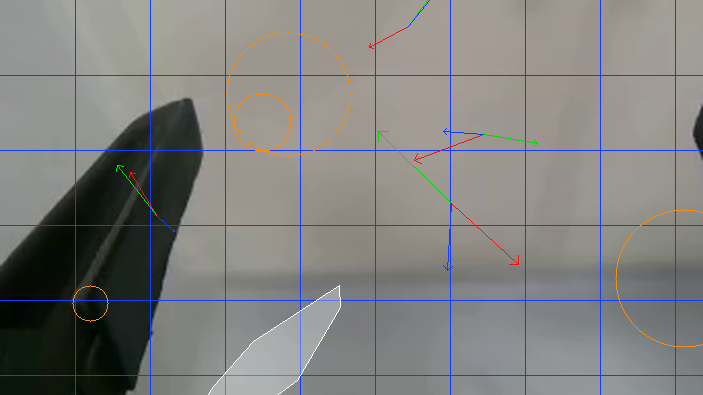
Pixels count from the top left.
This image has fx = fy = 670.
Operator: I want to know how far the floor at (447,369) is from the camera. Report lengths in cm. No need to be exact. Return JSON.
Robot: {"value_cm": 86}
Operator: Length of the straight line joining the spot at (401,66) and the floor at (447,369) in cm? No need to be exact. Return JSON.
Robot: {"value_cm": 47}
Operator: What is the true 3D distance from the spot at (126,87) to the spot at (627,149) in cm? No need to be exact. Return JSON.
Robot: {"value_cm": 45}
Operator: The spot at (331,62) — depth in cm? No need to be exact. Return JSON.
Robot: {"value_cm": 52}
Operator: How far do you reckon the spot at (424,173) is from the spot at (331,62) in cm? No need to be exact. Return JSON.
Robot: {"value_cm": 17}
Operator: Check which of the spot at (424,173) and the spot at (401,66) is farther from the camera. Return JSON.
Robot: {"value": "spot at (424,173)"}
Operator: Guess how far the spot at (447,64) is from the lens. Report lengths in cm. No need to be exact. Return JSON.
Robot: {"value_cm": 52}
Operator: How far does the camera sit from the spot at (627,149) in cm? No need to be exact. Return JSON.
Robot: {"value_cm": 61}
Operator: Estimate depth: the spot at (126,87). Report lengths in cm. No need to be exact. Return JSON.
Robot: {"value_cm": 56}
